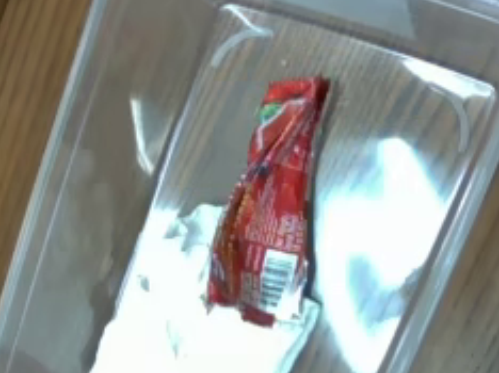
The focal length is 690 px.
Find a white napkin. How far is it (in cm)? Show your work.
Location: (192, 365)
Endpoints: (119, 297), (288, 371)
Span in pixels = √((288 - 119)² + (371 - 297)²) = 184 px
Actual span ≈ 11.2 cm
Distance = focal length × actual span / span in pixels = 690 × 11.2 / 184 = 42.0 cm
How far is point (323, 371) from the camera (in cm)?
38.3
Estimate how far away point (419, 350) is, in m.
0.363
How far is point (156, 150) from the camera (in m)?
0.401
